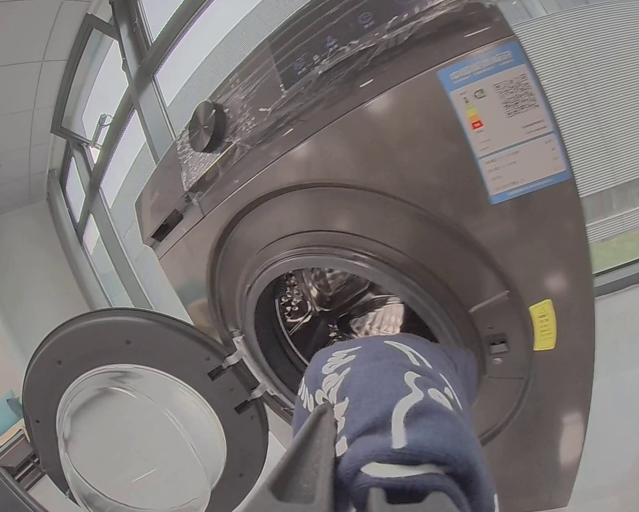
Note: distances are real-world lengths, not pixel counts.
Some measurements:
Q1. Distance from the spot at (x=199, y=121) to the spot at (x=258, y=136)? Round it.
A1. 9 cm

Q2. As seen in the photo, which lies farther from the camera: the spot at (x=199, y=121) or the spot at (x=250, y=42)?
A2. the spot at (x=250, y=42)

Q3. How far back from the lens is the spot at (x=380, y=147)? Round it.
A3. 20 cm

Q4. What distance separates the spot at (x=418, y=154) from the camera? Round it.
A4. 19 cm

